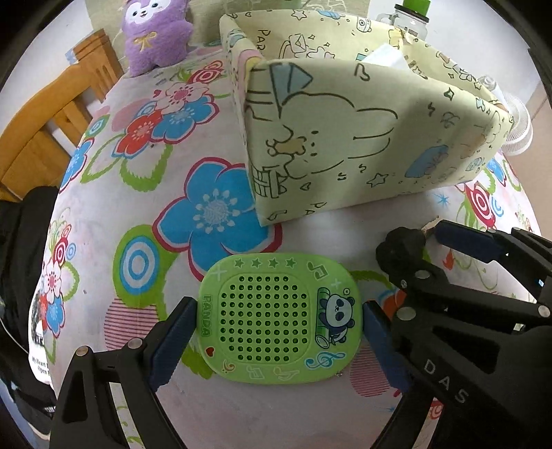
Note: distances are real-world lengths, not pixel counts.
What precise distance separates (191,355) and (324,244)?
4.16 inches

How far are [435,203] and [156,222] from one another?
221 mm

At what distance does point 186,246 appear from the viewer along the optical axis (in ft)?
0.42

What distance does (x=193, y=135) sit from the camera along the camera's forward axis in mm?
163

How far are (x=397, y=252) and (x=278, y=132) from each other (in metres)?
0.09

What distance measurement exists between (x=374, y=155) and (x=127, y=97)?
35.4cm

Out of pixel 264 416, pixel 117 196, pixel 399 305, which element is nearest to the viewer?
pixel 264 416

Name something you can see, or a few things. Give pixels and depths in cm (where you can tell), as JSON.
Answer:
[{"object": "wooden chair", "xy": [38, 131]}, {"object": "green panda case", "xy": [279, 319], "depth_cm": 10.6}, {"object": "flowered tablecloth", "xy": [145, 180], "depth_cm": 14.6}]

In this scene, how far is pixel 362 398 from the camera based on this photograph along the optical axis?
96mm

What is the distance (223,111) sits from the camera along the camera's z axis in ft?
0.57

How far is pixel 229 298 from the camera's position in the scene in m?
0.11

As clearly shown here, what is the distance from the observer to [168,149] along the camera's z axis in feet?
0.52

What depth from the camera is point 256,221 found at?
13.3 centimetres

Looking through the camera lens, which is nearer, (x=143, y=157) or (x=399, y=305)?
(x=399, y=305)

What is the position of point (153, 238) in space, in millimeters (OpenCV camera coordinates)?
(-87, -2, 129)

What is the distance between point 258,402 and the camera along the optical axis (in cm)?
9.6

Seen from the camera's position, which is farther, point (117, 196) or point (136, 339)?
point (117, 196)

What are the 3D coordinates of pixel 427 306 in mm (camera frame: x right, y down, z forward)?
(60, 26, 66)
